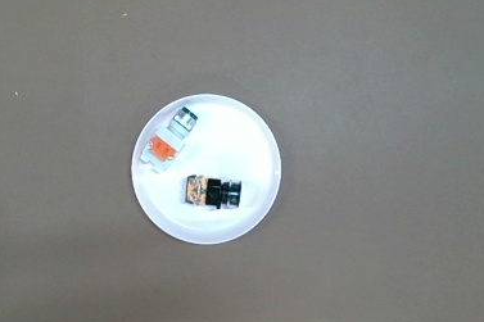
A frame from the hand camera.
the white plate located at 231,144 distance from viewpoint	0.62 meters
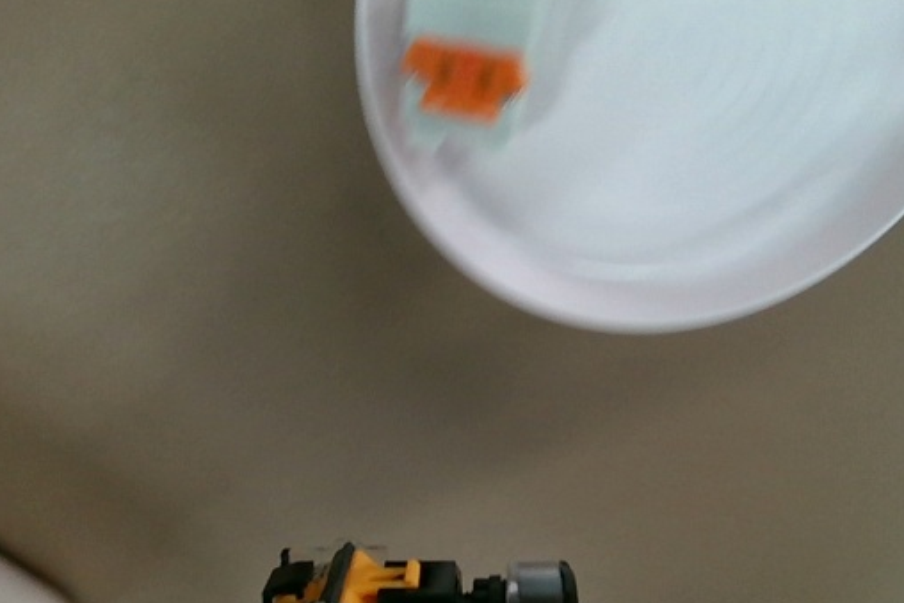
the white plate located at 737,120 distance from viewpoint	0.22 meters
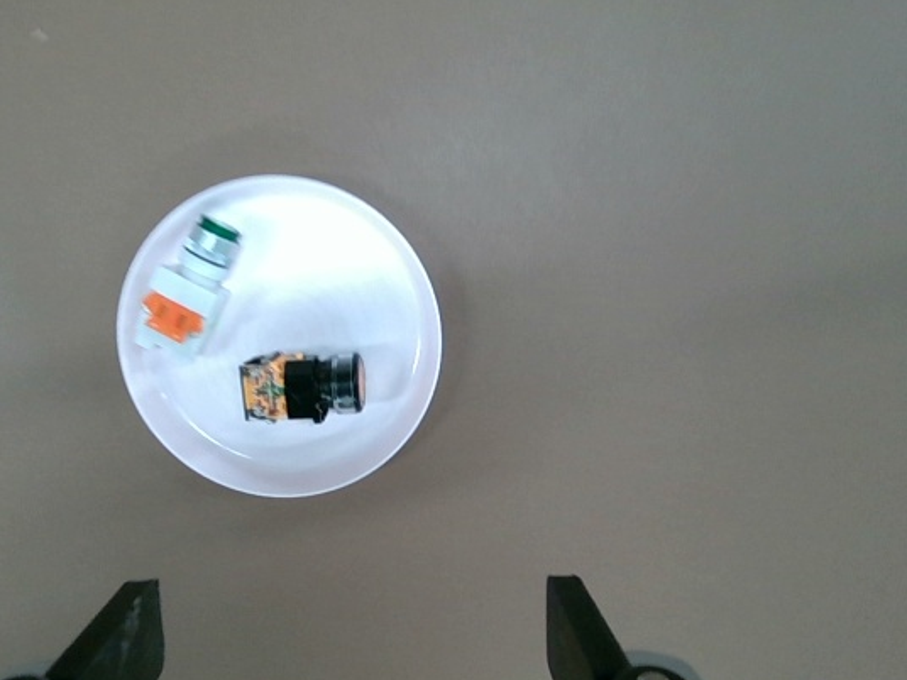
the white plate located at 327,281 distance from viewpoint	0.38 meters
